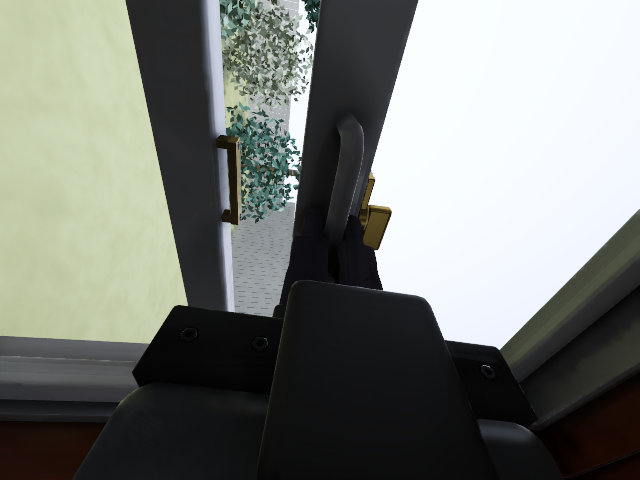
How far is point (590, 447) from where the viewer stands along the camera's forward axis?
0.309 m

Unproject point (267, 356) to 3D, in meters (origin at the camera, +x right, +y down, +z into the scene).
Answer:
(-0.013, 0.029, 0.063)

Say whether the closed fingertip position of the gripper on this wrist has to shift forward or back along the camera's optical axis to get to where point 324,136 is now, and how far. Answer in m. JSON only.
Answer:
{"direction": "back", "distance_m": 0.024}

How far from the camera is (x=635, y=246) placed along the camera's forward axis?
0.803 feet

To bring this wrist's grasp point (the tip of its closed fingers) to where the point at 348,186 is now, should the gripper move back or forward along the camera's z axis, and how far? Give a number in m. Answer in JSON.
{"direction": "back", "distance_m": 0.045}

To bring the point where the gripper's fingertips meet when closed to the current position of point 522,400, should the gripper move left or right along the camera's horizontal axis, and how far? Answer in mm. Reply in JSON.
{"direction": "right", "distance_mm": 44}

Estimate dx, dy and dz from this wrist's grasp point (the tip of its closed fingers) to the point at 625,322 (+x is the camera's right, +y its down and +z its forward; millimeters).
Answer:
(322, 94, 119)

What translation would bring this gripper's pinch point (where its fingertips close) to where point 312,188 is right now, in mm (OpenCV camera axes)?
(-10, -25, -7)

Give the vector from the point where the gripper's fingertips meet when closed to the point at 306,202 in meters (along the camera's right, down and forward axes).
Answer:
(-0.014, -0.018, -0.002)

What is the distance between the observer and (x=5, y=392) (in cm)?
27.3

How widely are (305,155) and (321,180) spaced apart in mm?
17

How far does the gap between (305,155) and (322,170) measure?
12mm

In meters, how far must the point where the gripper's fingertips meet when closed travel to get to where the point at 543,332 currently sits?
0.339

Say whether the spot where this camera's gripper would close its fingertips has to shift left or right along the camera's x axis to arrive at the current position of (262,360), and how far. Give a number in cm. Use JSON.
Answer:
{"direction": "left", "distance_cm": 2.0}

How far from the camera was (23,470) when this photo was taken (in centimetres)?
25.7

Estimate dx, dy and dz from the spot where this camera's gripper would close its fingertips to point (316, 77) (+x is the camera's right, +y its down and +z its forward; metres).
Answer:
(-0.008, -0.070, -0.039)

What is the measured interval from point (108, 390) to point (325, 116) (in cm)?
35.6

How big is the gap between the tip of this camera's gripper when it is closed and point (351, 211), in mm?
19

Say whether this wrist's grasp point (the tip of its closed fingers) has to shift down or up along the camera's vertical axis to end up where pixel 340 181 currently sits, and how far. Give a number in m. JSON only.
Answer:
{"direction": "up", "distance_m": 0.021}

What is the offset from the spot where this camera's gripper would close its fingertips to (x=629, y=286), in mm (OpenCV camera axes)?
(314, 53, 109)
